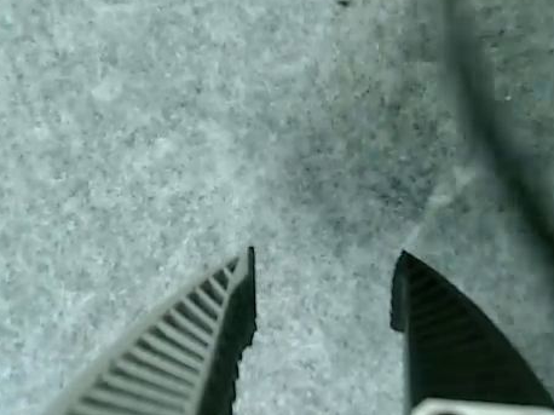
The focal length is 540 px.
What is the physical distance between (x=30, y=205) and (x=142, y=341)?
0.096 m

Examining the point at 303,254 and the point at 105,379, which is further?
the point at 303,254

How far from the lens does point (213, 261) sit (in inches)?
6.29

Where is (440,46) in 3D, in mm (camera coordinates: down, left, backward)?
(-41, -41, -134)

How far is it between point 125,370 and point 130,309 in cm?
8.1

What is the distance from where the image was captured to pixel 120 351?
9.6cm

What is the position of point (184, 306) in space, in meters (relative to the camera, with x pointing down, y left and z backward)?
(0.019, 0.018, -0.108)

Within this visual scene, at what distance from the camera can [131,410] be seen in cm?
8.3

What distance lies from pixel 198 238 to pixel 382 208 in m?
0.054

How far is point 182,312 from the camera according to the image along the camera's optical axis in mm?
106

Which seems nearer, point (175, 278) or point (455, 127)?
point (455, 127)

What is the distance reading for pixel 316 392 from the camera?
0.154 metres

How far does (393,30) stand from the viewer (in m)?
0.137

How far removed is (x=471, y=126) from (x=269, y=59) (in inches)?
2.22

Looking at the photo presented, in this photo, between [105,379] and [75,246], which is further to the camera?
[75,246]

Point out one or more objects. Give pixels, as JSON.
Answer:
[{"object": "black cable", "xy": [478, 93]}]

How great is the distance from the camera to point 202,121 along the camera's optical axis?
155 millimetres

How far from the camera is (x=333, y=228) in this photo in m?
0.148
